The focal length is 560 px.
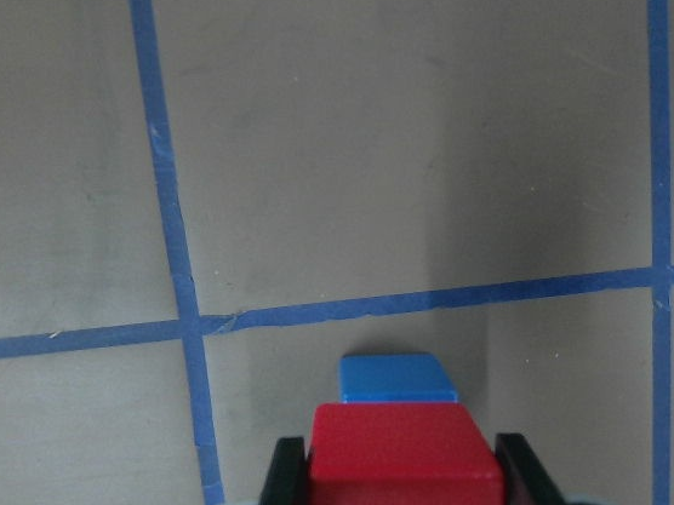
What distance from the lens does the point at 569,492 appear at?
0.969 ft

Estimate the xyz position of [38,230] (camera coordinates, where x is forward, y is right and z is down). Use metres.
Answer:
(0.270, -0.140, -0.010)

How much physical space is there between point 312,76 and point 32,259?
15.7cm

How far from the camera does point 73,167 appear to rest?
26.6cm

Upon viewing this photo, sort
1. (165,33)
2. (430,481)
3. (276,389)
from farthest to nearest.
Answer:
(276,389) → (165,33) → (430,481)

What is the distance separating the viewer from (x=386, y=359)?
276 millimetres

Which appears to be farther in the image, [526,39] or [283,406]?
[283,406]

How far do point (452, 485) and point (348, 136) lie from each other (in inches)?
6.81

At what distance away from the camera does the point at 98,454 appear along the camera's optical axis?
0.29 meters

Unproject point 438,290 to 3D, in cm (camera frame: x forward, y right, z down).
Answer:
(27.8, 5.0, 1.9)

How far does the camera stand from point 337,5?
0.846 ft

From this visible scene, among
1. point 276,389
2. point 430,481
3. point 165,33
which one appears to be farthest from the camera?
point 276,389

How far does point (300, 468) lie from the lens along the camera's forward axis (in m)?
0.14

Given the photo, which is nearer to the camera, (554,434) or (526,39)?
(526,39)

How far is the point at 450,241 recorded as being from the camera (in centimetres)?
27.4

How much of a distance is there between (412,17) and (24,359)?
0.25m

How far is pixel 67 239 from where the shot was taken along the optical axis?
0.27m

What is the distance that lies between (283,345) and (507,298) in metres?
0.11

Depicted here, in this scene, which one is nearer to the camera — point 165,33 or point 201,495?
point 165,33

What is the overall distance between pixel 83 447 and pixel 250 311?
0.11m

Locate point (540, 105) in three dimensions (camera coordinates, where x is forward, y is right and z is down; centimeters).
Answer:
(26.6, 9.7, -7.0)

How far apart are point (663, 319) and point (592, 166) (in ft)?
0.29

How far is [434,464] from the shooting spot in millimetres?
143
